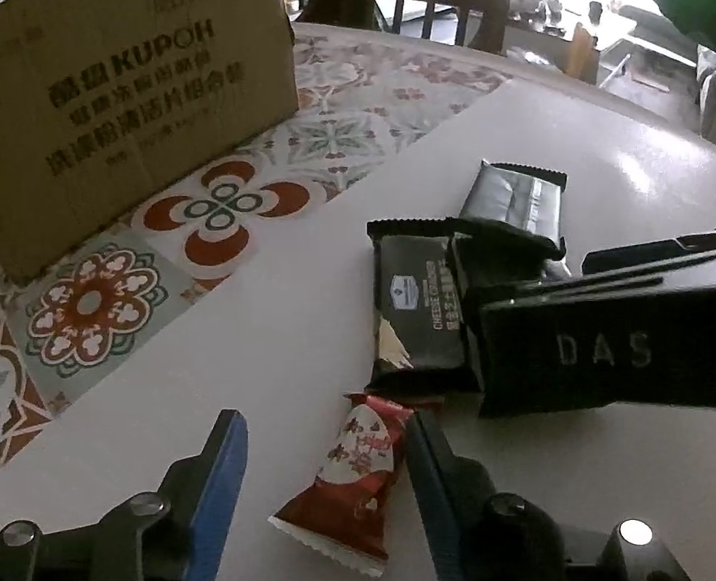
camera to pixel (571, 383) distance pls
7.8 cm
Pixel (305, 345) to pixel (573, 349), how far?
11.3 cm
Say the depth of pixel (562, 129).
28.7 cm
I'm trying to figure out how much farther back pixel (201, 208) is than pixel (165, 539). Any idea?
17.2 cm
Taking 4 cm as the threshold, is pixel (573, 349) beyond it from the camera? Answer yes or no.
yes
What's the depth of pixel (305, 345) in this frame?
17.1 cm
Tell me the distance between the camera and pixel (203, 348).
17.1 cm
